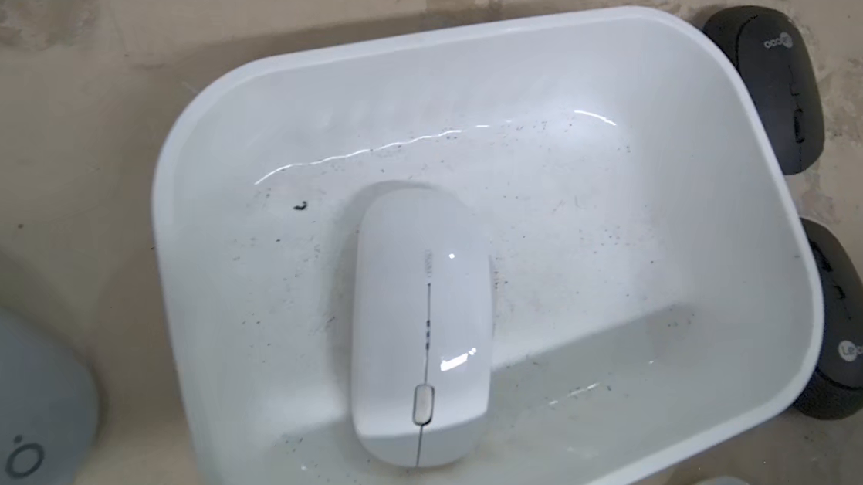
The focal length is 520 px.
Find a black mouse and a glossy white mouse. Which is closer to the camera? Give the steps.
Black mouse: at (749, 32), depth ~ 29.4 cm
Glossy white mouse: at (421, 314), depth ~ 20.1 cm
Compare the depths: 20.1 < 29.4
Closer to the camera: glossy white mouse
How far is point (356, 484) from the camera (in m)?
0.206
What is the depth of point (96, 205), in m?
0.216
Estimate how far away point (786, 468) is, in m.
0.260
